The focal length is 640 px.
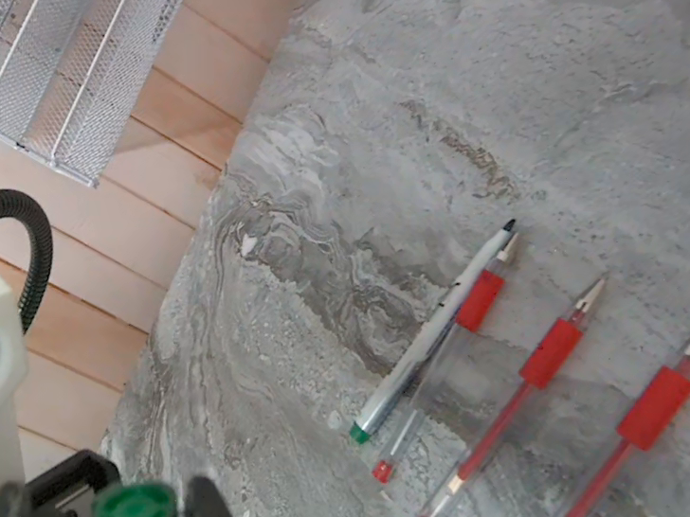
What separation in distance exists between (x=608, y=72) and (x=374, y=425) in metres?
0.207

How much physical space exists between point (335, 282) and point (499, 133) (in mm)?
135

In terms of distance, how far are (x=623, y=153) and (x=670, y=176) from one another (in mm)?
25

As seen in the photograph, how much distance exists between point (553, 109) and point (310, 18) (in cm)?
31.2

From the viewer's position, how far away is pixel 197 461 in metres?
0.500

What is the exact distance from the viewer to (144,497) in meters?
0.085

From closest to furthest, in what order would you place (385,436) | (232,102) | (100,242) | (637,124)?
1. (637,124)
2. (385,436)
3. (100,242)
4. (232,102)

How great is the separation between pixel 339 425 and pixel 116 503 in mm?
337

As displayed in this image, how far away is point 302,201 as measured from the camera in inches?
20.73

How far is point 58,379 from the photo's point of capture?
0.629 m

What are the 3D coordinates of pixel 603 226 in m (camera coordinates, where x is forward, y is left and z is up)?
(0.348, -0.108, 0.017)

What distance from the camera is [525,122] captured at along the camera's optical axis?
40.0 cm

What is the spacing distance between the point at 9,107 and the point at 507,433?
0.434 metres

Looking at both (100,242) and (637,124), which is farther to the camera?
(100,242)

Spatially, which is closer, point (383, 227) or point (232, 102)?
point (383, 227)

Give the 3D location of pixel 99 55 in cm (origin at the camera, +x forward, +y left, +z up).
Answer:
(51.2, 20.8, 16.4)

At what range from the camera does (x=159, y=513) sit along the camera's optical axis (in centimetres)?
8.3

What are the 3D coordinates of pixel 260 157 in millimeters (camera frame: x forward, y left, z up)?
(603, 78, 87)

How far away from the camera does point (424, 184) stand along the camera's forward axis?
17.29 inches

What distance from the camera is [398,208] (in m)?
0.446

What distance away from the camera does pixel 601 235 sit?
34.8 centimetres

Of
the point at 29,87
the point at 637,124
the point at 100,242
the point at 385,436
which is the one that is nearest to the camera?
the point at 637,124
